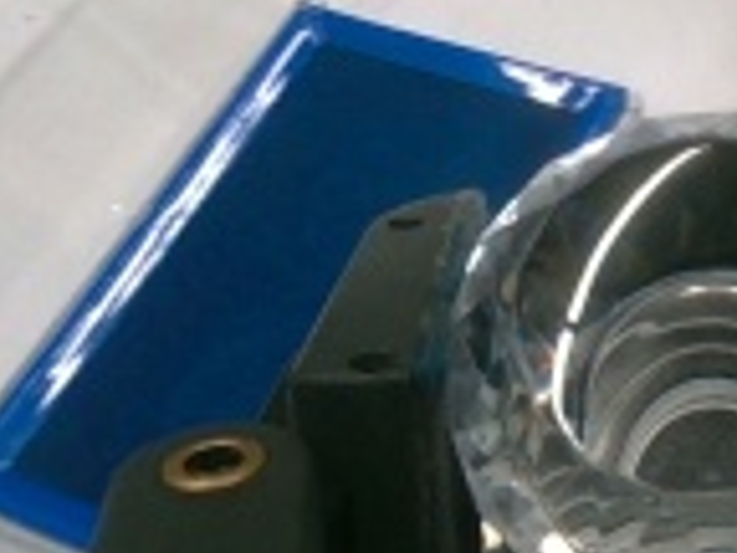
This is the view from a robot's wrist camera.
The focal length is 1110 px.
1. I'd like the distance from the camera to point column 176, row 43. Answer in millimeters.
303
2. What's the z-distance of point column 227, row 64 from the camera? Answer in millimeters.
295
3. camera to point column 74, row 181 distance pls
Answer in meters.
0.284
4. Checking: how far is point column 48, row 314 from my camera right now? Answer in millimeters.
262
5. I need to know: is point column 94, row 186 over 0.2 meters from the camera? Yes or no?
yes
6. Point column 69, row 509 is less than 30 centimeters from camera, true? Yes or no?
yes
